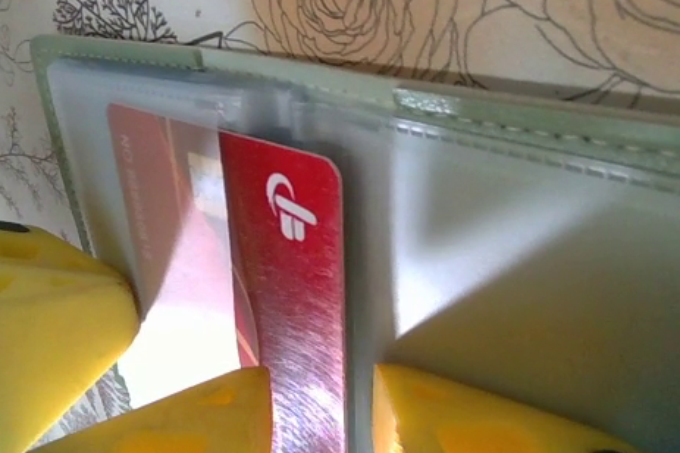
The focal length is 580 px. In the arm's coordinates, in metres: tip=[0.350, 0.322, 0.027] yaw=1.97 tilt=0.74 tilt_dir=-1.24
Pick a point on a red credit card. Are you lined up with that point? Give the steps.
Red credit card: at (297, 293)
Where the gripper would land, going straight down: (339, 379)
Gap right in the picture ≈ -0.008 m
Gap up in the picture ≈ 0.014 m
Picture right, in the arm's axes = (cos(yaw), sin(yaw)) = (cos(1.97), sin(1.97)) = (-0.389, 0.921)
Picture up, in the arm's axes = (-sin(yaw), cos(yaw)) = (-0.921, -0.389)
Move = gap right * picture right + gap up * picture up = -0.008 * (-0.389, 0.921) + 0.014 * (-0.921, -0.389) = (-0.010, -0.013) m
New position = tip + move = (0.350, 0.322) + (-0.010, -0.013) = (0.340, 0.309) m
Length of the move = sqrt((-0.010)^2 + (-0.013)^2) = 0.016 m
Lined up (within 0.02 m)? 0.016 < 0.02, so yes
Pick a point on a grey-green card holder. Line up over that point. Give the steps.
Grey-green card holder: at (605, 124)
Where the gripper would land, going straight down: (339, 379)
Gap right in the picture ≈ 0.032 m
Gap up in the picture ≈ 0.050 m
Picture right, in the arm's axes = (cos(yaw), sin(yaw)) = (cos(1.97), sin(1.97)) = (-0.389, 0.921)
Picture up, in the arm's axes = (-sin(yaw), cos(yaw)) = (-0.921, -0.389)
Move = gap right * picture right + gap up * picture up = 0.032 * (-0.389, 0.921) + 0.050 * (-0.921, -0.389) = (-0.058, 0.010) m
New position = tip + move = (0.350, 0.322) + (-0.058, 0.010) = (0.292, 0.332) m
Length of the move = sqrt((-0.058)^2 + 0.010^2) = 0.059 m
Lined up before moving (within 0.02 m)? 0.059 >= 0.02, so no
